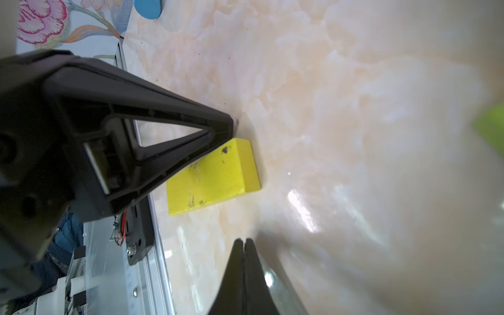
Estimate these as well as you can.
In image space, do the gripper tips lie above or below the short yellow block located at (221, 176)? below
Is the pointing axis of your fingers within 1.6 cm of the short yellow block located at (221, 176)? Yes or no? no
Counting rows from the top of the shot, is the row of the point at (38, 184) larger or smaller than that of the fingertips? smaller
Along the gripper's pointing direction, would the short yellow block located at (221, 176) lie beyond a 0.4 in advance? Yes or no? yes
